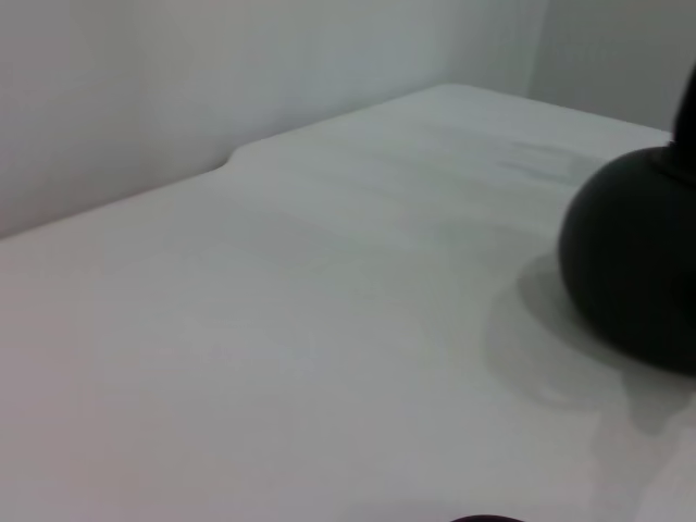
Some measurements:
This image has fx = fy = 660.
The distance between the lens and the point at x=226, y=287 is 354 mm.
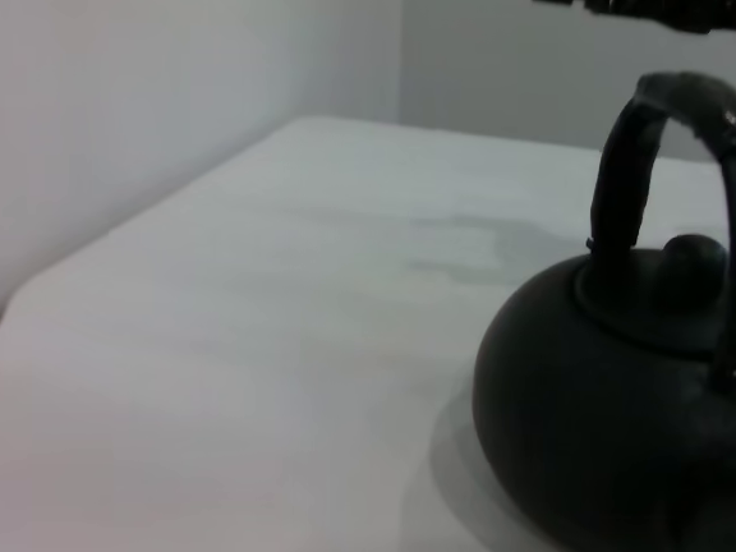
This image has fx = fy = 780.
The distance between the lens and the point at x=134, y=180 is 529 mm.
